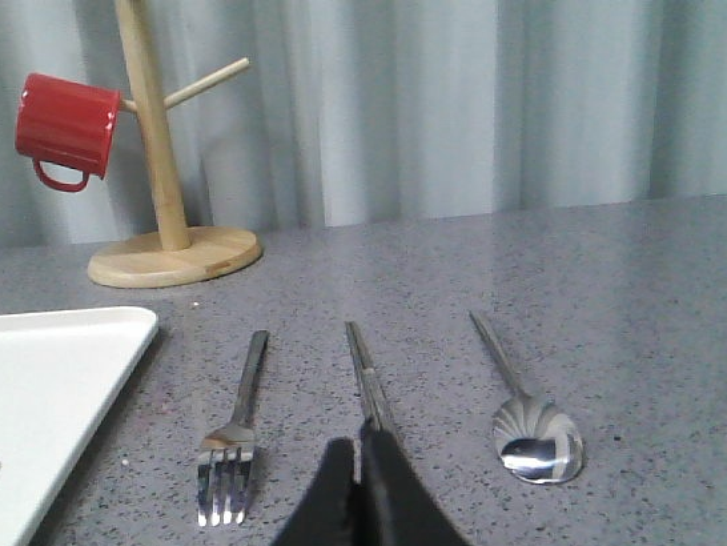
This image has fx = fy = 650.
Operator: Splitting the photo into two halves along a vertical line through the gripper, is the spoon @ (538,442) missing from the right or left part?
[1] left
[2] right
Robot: 1
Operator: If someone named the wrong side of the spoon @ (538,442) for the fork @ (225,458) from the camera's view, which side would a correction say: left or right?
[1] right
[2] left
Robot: 2
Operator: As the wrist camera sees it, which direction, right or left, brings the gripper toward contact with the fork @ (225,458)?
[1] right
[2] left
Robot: 2
